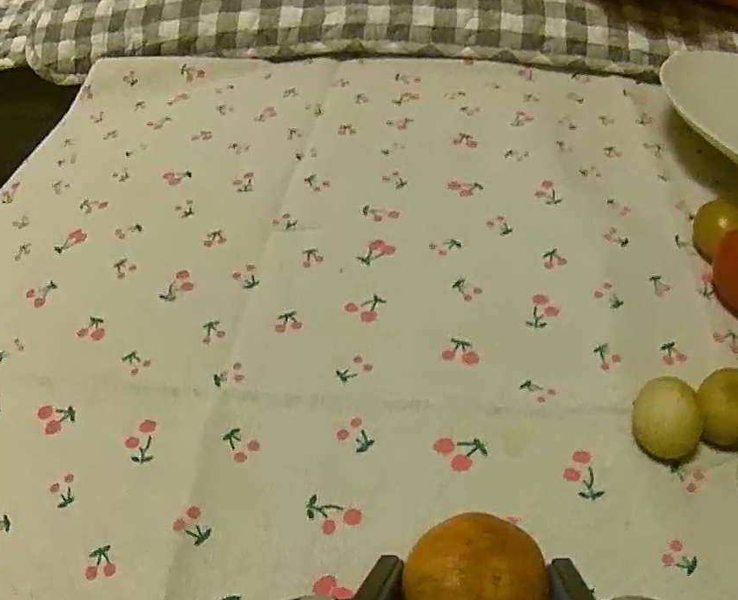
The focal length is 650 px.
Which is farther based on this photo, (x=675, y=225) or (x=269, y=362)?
(x=675, y=225)

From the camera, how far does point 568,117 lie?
0.38m

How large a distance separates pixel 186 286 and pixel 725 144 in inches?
10.50

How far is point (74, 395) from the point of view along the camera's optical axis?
0.760 feet

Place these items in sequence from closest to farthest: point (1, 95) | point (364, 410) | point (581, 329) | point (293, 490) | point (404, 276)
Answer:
1. point (293, 490)
2. point (364, 410)
3. point (581, 329)
4. point (404, 276)
5. point (1, 95)

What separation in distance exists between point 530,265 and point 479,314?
0.04 m

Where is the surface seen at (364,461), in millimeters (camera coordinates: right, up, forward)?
(-2, -52, 207)

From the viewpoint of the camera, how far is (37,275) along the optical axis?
285 millimetres

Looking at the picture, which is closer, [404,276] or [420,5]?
[404,276]

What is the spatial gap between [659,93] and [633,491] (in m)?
0.32

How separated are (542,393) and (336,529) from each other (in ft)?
0.29

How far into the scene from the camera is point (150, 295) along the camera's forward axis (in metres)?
0.27

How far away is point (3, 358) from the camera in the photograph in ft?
0.81

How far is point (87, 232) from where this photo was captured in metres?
0.30

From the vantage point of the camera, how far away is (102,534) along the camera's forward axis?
188 mm

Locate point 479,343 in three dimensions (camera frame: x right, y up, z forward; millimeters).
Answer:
(42, -16, 244)

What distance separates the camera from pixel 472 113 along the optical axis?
0.38m
